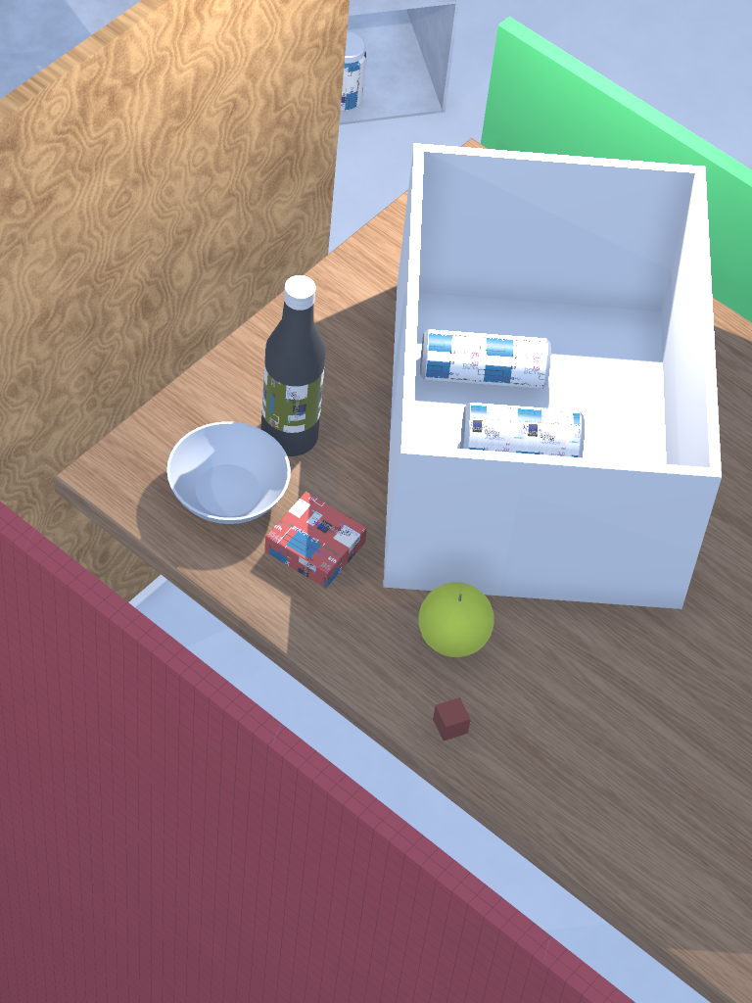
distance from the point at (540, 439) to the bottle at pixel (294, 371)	0.3m
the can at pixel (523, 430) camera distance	2.6m
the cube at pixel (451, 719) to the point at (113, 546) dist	1.0m
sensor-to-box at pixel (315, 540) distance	2.5m
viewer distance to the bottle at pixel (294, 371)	2.5m
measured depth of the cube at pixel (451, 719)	2.4m
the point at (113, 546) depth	3.3m
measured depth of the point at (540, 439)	2.6m
